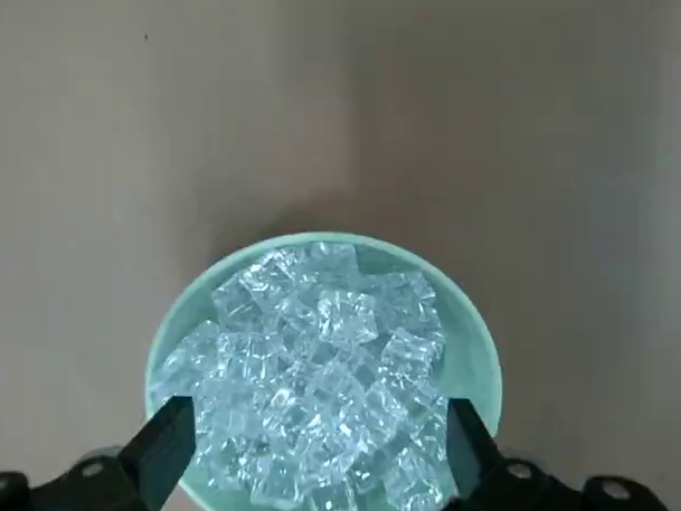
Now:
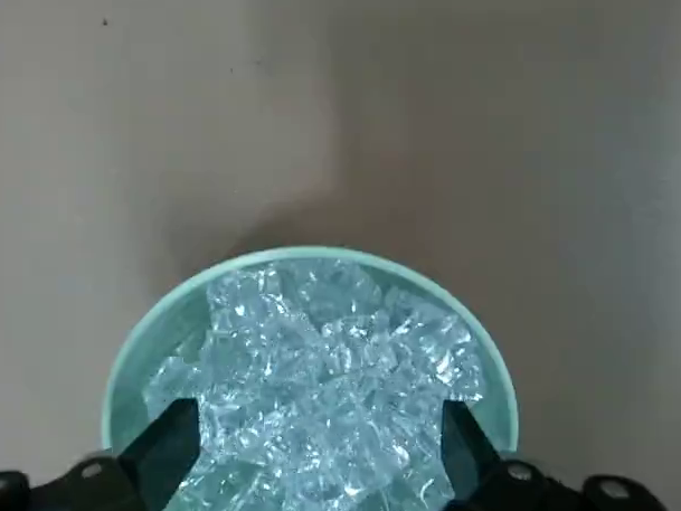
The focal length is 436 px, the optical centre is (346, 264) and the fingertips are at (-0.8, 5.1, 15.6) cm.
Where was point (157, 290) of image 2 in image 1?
[189, 275]
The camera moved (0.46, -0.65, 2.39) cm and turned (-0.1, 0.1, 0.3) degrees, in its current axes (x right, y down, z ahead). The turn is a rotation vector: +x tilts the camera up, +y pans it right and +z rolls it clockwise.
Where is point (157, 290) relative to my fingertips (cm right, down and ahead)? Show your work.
Match in image 1: (189, 275)
Lens distortion: small
With the camera's turn undone = (189, 275) rotated by (0.1, -0.1, -0.3) degrees = (188, 275)
Shift in x = 188 - 157 = 31 px
Pixels from centre = 188 - 346 = -158 px
Depth = (focal length * move right - pixels from centre * move ahead) / shift = (436 * 0.46 - (-158) * 2.39) / 31 = (200.56 - (-377.62)) / 31 = 578.18 / 31 = 18.7 cm
Right of the camera = (x - centre x) * depth / focal length = (157 - 346) * 18.7 / 436 = -8.1 cm
Down from the camera = (y - centre y) * depth / focal length = (290 - 264) * 18.7 / 436 = 1.1 cm
From the fingertips = (right, down, depth) - fingertips = (-8.1, 1.1, 18.7) - (-0.8, 5.1, 15.6) = (-7.3, -4.0, 3.1) cm
If I closed now, would that point be between the fingertips? no
